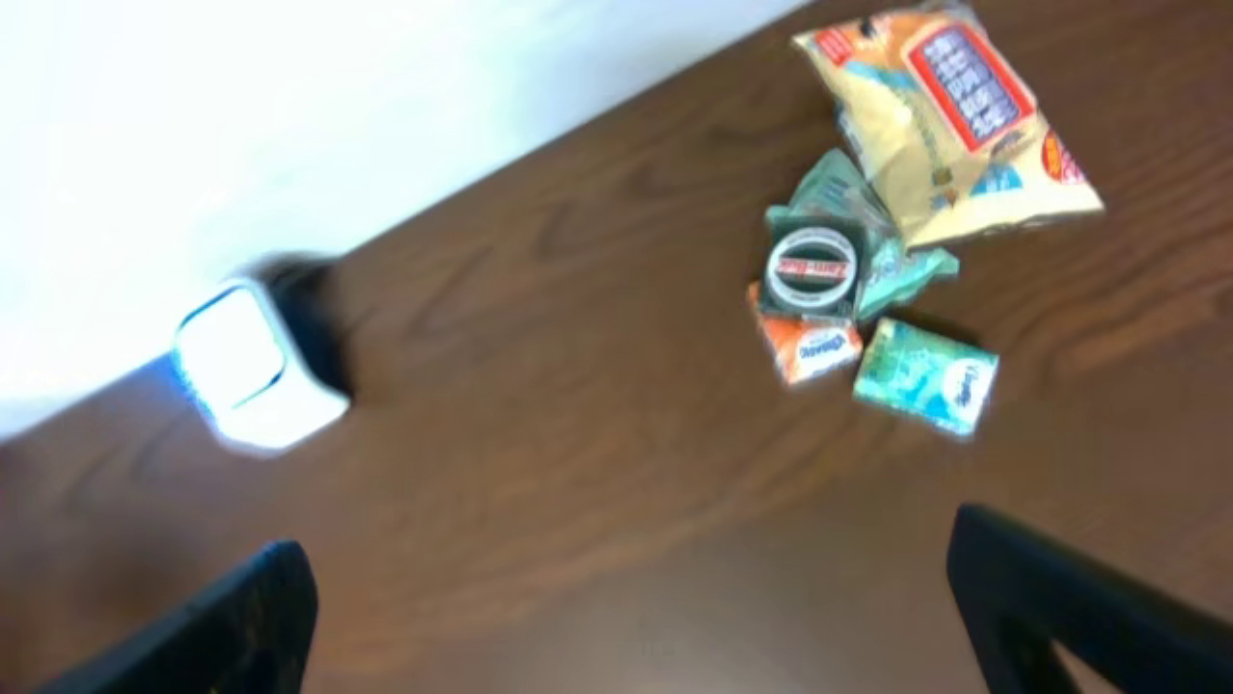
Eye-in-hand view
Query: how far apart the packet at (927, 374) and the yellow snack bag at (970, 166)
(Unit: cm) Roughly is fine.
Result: Approx. 13 centimeters
